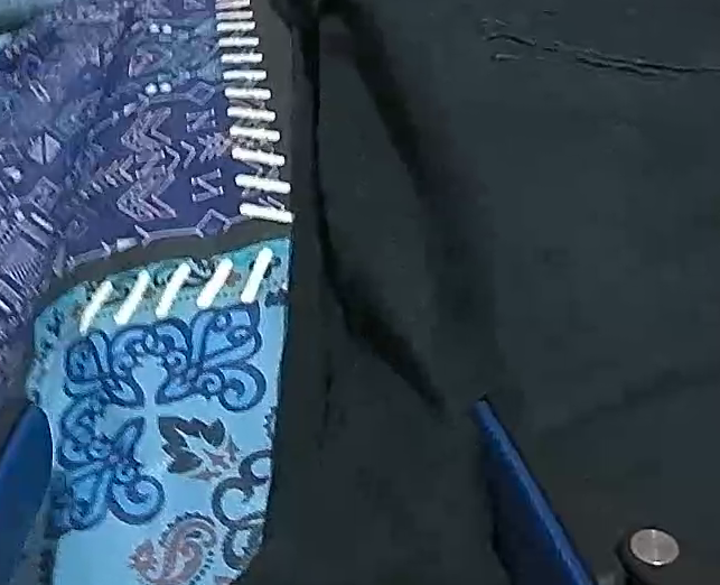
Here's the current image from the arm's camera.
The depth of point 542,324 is 12.8 centimetres.
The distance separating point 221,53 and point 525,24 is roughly 10.1 centimetres.
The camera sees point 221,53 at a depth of 21.3 centimetres.
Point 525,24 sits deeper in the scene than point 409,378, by 3.6 centimetres.
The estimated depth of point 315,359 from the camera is 14.0 centimetres.
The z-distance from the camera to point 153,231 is 16.8 centimetres.
